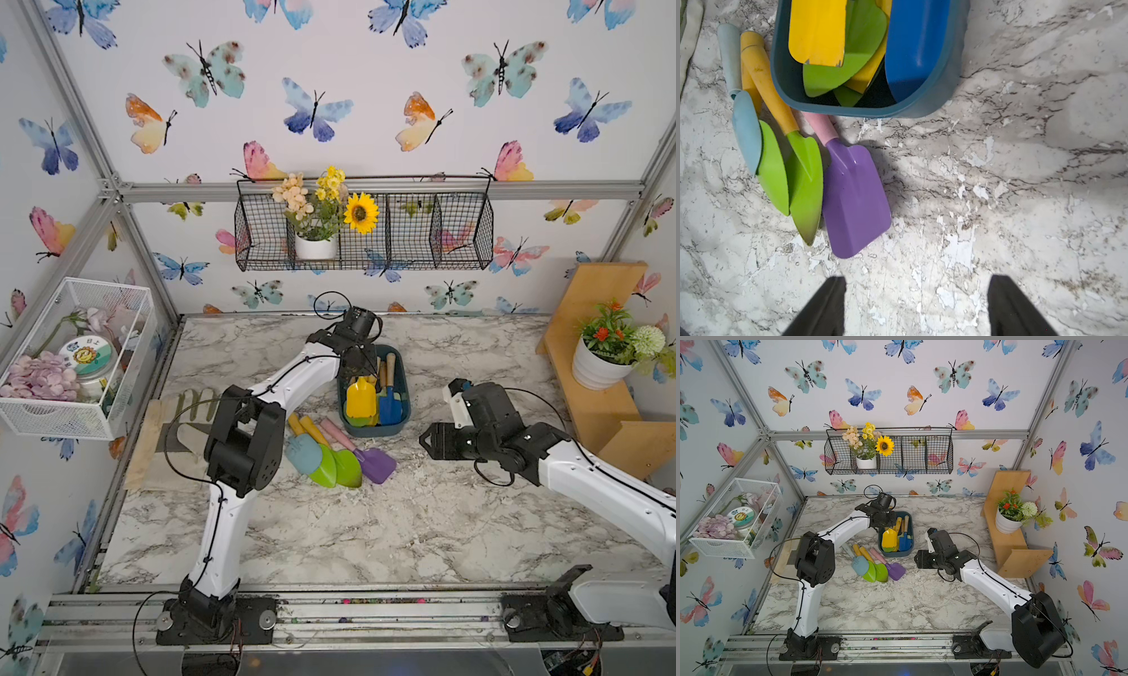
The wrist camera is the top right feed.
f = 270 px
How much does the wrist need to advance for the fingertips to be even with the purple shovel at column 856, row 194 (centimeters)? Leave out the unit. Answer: 13.9
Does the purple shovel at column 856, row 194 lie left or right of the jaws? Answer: left
